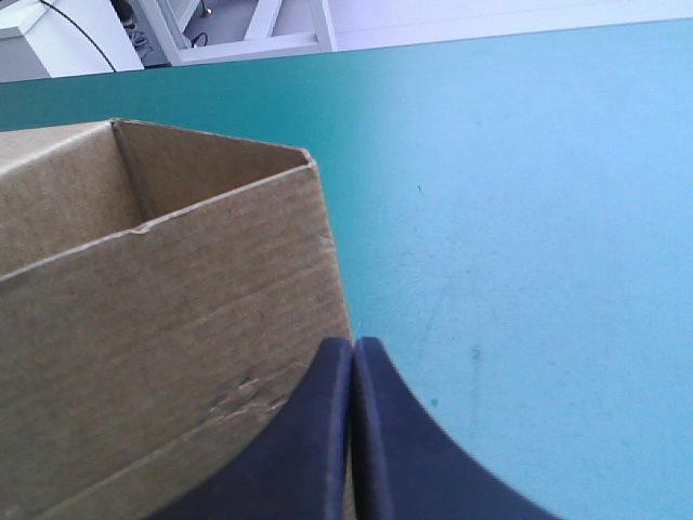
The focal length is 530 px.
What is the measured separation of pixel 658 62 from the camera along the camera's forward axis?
0.458 m

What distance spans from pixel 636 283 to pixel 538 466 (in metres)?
0.127

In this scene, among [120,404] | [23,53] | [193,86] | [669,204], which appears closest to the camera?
[120,404]

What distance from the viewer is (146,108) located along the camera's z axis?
0.565 metres

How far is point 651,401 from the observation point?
27.0 cm

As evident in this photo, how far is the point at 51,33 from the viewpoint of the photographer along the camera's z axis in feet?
2.859

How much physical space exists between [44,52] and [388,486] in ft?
3.210

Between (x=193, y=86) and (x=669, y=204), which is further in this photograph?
(x=193, y=86)

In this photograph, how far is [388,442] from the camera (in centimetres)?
7.8

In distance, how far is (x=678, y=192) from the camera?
35.9cm

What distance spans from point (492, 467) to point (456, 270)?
12.4 cm

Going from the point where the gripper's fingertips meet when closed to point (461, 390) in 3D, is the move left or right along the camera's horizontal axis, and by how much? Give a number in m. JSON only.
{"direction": "right", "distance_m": 0.062}

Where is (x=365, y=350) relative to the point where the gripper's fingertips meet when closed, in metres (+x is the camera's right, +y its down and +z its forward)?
(0.003, -0.009, -0.013)

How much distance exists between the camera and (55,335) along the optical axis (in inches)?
4.31

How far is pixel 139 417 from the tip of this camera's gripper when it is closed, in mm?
50

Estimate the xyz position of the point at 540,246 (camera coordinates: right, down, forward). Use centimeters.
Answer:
(12.7, 0.7, 34.8)

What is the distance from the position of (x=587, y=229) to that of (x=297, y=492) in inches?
13.07

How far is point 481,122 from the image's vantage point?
1.464 ft

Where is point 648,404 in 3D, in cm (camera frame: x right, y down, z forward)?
(15.1, 8.5, 26.9)

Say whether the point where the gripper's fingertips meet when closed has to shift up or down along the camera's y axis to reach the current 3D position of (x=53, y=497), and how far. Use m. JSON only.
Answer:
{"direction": "down", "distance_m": 0.027}

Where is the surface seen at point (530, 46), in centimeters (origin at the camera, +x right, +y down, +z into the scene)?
(17.5, -17.9, 51.1)

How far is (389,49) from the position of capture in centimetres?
55.6

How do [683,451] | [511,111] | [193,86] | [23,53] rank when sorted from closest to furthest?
[683,451] → [511,111] → [193,86] → [23,53]

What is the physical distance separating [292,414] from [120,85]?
0.614 m

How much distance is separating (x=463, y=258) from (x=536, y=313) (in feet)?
0.194

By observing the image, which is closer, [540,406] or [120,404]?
[120,404]

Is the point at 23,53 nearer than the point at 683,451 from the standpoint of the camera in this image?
No
